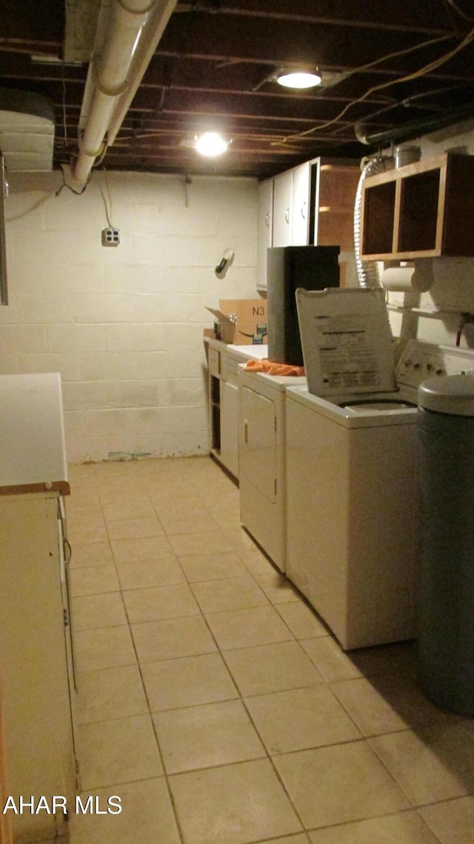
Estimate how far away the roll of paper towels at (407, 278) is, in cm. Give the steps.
Opposite edges: (381, 280), (433, 276)
Real span ≈ 26.5 cm
Span in pixels = √((433 - 381)² + (280 - 276)²) = 52 px
Focal length ≈ 670 px
Distance = focal length · real span / span in pixels = 670 · 26.5 / 52 = 341.4 cm
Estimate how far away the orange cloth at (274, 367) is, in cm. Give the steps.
Opposite edges: (245, 364), (304, 373)
Real span ≈ 30.4 cm
Span in pixels = √((304 - 245)² + (373 - 364)²) = 60 px
Distance = focal length · real span / span in pixels = 670 · 30.4 / 60 = 339.5 cm
